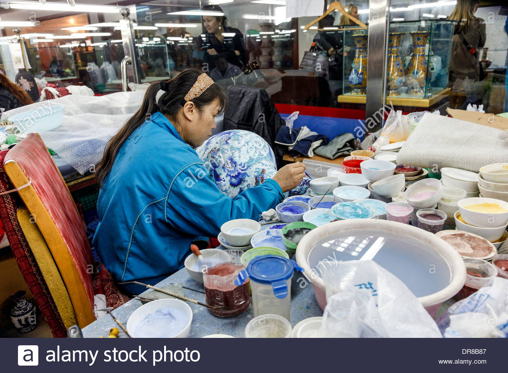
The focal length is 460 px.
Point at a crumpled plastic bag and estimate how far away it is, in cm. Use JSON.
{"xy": [371, 304], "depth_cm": 73.3}
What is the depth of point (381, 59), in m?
2.430
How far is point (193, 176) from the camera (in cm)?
121.7
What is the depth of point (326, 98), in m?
2.923
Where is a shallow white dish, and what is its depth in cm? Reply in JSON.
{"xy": [156, 307], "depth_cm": 92.8}
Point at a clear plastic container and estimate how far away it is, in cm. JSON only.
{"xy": [226, 286], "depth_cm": 90.8}
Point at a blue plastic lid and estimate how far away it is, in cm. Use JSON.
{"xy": [269, 272], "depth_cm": 85.1}
